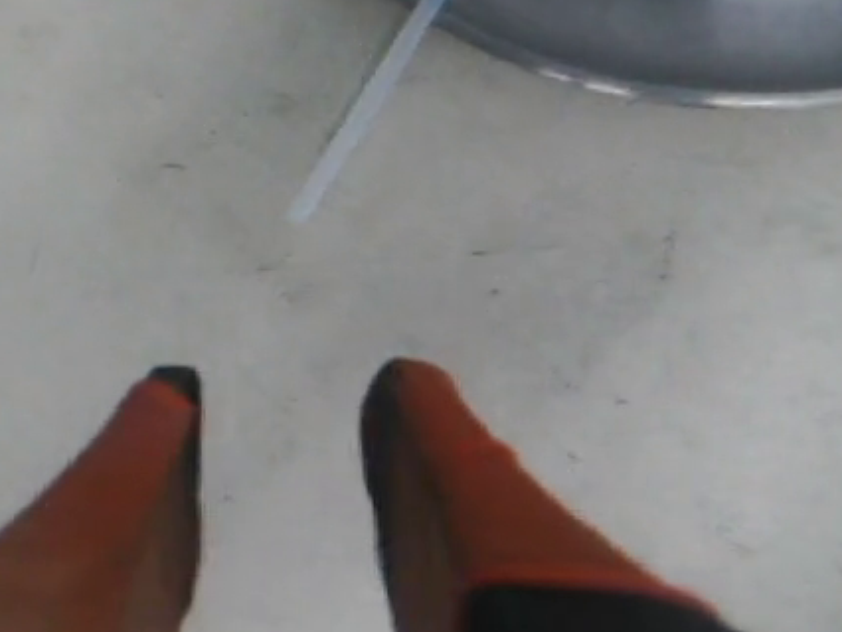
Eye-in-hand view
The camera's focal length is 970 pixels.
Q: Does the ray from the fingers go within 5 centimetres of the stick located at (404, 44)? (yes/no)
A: yes
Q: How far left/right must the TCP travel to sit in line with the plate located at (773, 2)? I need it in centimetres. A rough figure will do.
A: Approximately 11 centimetres to the right.
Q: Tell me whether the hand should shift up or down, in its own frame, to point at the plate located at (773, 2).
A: It's up.
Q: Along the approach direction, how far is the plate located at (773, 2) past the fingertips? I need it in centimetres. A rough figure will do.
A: Approx. 13 centimetres.
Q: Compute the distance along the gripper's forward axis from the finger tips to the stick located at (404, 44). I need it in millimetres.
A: Around 152 millimetres to go.
